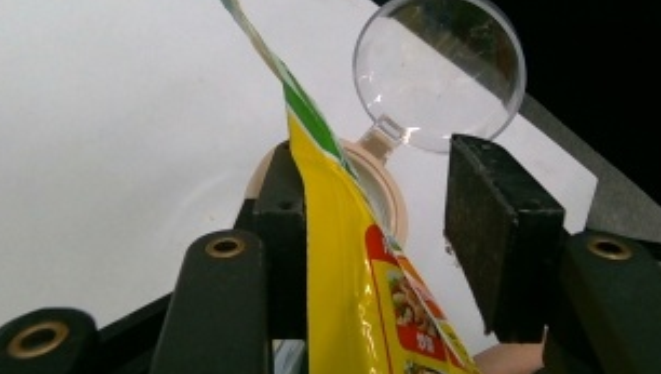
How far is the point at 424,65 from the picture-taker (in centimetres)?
21.8

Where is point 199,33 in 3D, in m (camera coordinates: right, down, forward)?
(-0.102, -0.121, 0.364)

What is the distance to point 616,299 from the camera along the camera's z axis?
6.2 cm

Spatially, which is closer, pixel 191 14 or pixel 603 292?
pixel 603 292

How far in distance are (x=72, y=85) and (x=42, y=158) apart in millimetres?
57

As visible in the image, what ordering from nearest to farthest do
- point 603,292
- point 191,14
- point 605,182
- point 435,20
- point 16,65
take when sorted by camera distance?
point 603,292, point 435,20, point 16,65, point 191,14, point 605,182

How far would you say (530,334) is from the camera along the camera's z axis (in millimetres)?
83

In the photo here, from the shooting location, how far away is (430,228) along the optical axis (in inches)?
14.09

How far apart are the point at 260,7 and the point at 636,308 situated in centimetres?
39.3

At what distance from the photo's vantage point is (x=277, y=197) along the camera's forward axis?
84 millimetres

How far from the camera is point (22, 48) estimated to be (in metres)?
0.306

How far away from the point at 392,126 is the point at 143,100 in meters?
0.181

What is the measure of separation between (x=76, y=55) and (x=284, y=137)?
15.2 centimetres

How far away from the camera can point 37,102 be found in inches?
11.56

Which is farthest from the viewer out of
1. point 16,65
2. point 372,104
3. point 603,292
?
point 16,65

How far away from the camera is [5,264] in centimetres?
24.8

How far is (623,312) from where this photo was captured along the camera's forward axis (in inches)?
2.34

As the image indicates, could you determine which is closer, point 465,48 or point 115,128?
point 465,48

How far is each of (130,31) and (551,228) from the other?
0.345 meters

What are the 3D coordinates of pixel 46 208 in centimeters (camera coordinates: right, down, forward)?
(-16.1, 1.2, 26.8)

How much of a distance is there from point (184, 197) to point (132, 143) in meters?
0.050

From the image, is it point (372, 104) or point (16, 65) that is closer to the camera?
point (372, 104)

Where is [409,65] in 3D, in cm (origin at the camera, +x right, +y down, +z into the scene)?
(3.7, -5.8, 21.9)
